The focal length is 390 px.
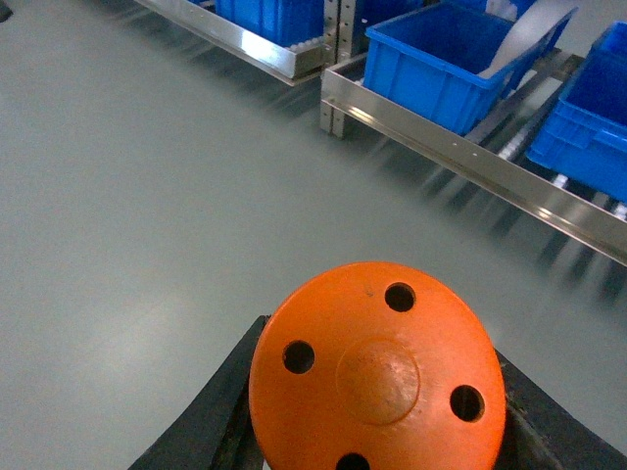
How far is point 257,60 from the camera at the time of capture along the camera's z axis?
129.5cm

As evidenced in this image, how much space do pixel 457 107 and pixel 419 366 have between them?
102.7 cm

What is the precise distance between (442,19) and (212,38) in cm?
78.9

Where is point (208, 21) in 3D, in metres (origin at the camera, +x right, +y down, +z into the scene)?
(-0.381, -0.764, 1.340)

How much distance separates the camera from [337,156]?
146.5cm

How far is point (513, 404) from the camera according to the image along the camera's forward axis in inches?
2.82

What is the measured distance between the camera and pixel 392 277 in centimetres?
7.5

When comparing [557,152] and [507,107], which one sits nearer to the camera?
[557,152]

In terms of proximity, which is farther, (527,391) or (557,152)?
(557,152)

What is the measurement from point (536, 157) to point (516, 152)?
0.067 meters

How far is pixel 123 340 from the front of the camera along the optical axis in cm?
103.3

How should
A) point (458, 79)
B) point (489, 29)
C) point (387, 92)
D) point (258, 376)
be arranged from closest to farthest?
point (258, 376) → point (458, 79) → point (387, 92) → point (489, 29)

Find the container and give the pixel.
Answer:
[441, 59]

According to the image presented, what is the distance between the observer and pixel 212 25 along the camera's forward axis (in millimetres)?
1339

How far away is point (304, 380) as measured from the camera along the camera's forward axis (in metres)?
0.070

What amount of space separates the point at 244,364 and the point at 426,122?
1.067 meters

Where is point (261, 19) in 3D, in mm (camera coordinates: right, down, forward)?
(-184, -708, 1231)

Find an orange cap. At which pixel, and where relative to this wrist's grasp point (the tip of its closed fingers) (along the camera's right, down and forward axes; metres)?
(377,363), offset (0.001, -0.001, -0.031)

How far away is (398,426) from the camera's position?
2.61 inches
